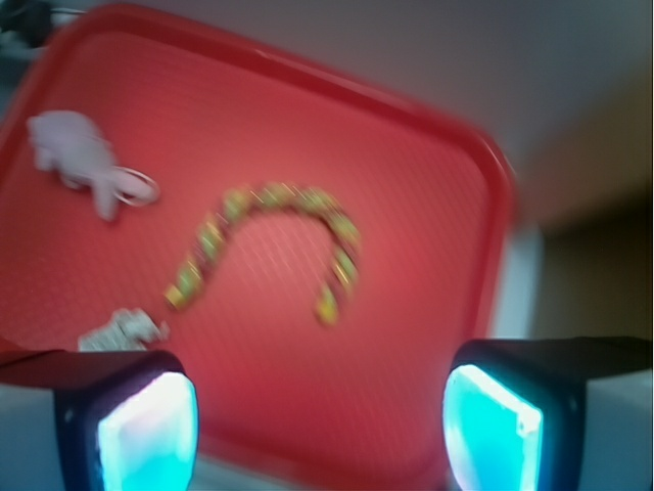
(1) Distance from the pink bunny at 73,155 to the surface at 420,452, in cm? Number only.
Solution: 38.1
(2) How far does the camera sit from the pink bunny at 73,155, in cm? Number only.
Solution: 26.8
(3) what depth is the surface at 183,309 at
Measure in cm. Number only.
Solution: 27.4
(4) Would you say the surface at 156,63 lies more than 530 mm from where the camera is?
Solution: no
